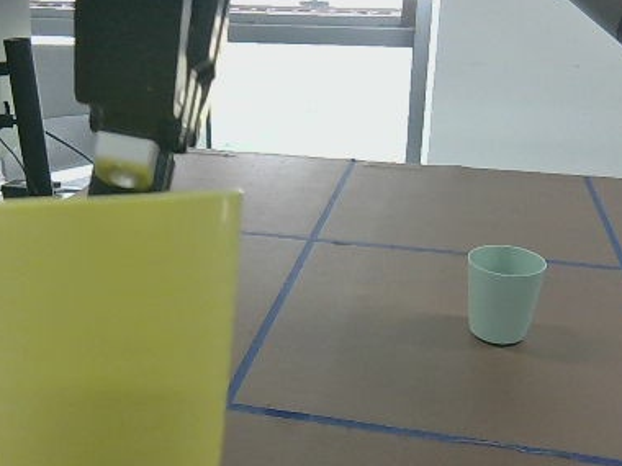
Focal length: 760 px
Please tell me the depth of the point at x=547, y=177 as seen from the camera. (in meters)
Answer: Maybe 1.324m.
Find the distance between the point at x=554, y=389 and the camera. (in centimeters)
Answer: The point at x=554, y=389 sits about 70.9cm away.
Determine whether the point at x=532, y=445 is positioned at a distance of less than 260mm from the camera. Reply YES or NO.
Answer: NO
